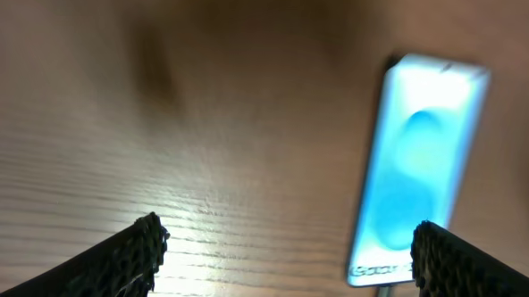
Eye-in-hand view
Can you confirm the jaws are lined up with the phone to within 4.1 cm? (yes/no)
No
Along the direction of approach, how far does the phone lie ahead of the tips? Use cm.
About 10.7 cm along the axis.
